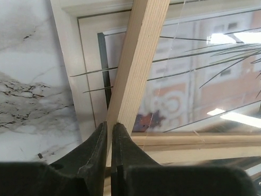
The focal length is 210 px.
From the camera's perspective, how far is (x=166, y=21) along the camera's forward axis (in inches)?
6.04

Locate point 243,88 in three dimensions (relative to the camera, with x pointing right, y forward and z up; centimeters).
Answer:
(11.6, 21.9, 0.9)

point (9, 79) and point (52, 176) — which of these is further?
point (9, 79)

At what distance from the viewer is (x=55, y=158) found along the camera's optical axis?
0.172 metres

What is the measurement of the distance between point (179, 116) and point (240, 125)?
3.65 inches

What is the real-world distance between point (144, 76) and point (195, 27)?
6.3 cm

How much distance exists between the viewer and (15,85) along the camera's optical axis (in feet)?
0.443

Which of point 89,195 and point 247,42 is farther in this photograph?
point 247,42

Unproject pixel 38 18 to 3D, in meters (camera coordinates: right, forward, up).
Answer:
(-0.056, 0.124, 0.049)

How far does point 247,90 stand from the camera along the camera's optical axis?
0.223 m

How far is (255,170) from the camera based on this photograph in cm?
30.8

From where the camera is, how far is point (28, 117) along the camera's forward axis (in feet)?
0.484

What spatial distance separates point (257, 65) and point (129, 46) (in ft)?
0.483

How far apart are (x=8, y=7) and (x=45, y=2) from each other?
0.021 meters

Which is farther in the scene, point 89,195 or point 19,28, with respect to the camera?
point 19,28

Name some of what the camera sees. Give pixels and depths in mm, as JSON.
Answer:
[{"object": "wood bar", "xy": [143, 52], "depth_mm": 135}]

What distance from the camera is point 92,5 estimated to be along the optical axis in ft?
0.432

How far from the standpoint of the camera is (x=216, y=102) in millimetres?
211
